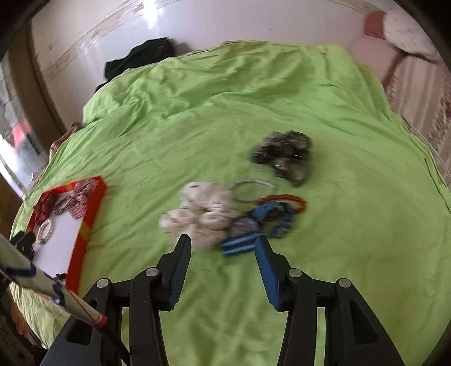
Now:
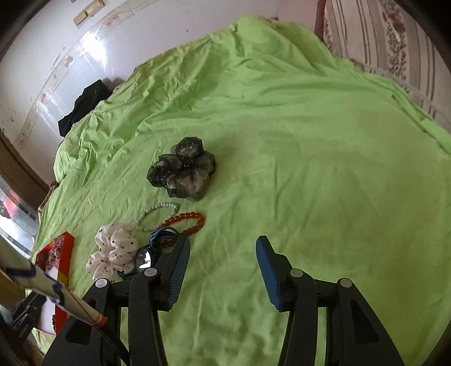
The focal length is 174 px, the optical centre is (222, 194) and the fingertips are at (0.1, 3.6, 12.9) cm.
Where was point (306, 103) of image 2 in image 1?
[370, 141]
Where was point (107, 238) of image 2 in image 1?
[206, 198]
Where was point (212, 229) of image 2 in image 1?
[318, 213]
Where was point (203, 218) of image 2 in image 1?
[305, 203]
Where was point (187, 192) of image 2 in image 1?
[291, 177]
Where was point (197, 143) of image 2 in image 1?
[308, 141]
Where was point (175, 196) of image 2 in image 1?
[282, 177]
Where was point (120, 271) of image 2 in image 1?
[216, 236]
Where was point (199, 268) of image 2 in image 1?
[306, 243]
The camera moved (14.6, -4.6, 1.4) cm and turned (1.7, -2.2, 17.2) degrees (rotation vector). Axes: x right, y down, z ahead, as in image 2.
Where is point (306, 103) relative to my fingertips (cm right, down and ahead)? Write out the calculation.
Same point in image 1: (370, 141)
Lens distortion: too large to triangulate
Depth by eye ≈ 23.9 cm
Right of the camera ≈ 14.1 cm
Down from the camera ≈ -15.5 cm
Offset = (right, down, depth) − fingertips = (14.1, -15.5, 23.9) − (0.1, 3.6, 12.9) = (14.0, -19.1, 11.0) cm
Is that point where the fingertips would close? no
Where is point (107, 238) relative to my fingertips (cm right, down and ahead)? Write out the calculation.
Same point in image 1: (206, 198)
Lens distortion: too large to triangulate
Depth by eye ≈ 19.5 cm
Right of the camera ≈ -15.8 cm
Down from the camera ≈ 6.1 cm
Offset = (right, down, depth) − fingertips = (-15.8, 6.1, 19.5) − (0.1, 3.6, 12.9) = (-15.9, 2.5, 6.6) cm
Is that point where the fingertips would close? no
